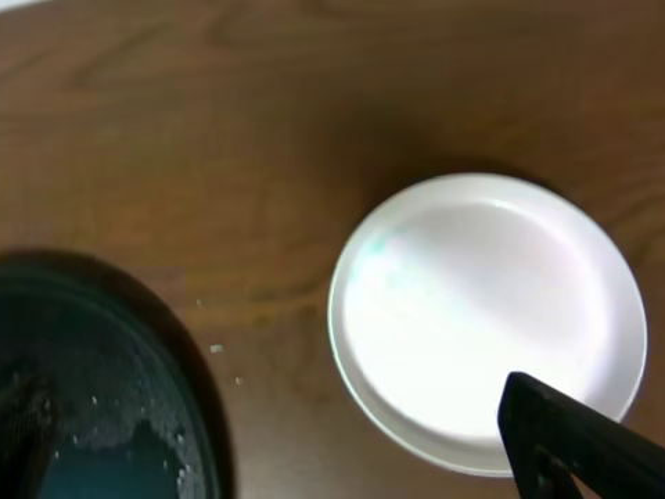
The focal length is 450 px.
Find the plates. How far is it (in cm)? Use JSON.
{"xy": [489, 312], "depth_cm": 30.6}
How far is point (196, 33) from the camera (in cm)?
41.5
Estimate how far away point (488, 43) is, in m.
0.362
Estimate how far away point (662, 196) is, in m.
0.310
